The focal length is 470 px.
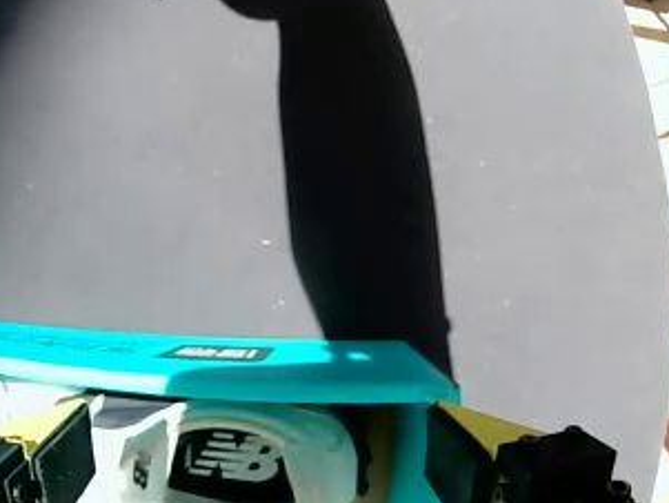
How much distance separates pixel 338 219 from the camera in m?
0.317

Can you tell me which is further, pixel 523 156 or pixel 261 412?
pixel 523 156

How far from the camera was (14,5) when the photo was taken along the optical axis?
1.093ft

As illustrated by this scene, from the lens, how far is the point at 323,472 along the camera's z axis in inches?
8.08

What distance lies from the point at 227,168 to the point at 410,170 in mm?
127

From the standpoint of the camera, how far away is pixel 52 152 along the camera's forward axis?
0.322 metres

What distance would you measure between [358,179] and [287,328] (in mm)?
112

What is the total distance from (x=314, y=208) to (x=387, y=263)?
0.062 metres

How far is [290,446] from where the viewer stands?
0.209m

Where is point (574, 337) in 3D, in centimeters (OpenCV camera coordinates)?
(17.8, 6.3, 31.1)

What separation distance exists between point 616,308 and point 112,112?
1.368 ft

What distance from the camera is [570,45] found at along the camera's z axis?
0.327 meters

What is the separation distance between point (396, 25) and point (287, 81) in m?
0.096

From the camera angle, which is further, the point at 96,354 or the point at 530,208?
the point at 530,208

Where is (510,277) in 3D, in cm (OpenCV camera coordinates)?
(12.4, 1.8, 31.4)

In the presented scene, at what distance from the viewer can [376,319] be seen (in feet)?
1.025

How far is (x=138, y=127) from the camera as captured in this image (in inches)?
12.69

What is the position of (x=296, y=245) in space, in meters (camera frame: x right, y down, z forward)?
(-0.025, -0.004, 0.316)

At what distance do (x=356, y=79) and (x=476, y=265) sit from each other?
6.16 inches

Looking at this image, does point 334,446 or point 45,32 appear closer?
point 334,446

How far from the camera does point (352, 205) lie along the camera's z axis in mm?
318
